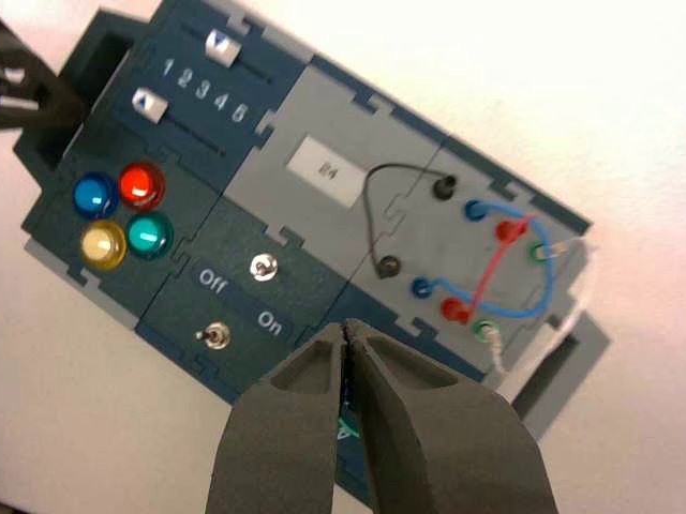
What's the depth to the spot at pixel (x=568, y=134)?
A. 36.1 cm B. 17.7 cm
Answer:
A.
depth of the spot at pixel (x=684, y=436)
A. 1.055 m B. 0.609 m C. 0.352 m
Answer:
C.
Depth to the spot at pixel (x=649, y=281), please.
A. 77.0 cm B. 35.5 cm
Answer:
B.
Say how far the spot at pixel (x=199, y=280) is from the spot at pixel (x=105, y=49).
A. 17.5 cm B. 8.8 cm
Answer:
A.
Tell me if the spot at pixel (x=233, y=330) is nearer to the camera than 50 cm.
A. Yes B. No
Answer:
A.
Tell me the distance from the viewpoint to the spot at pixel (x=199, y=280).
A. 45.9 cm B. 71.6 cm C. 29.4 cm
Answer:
C.
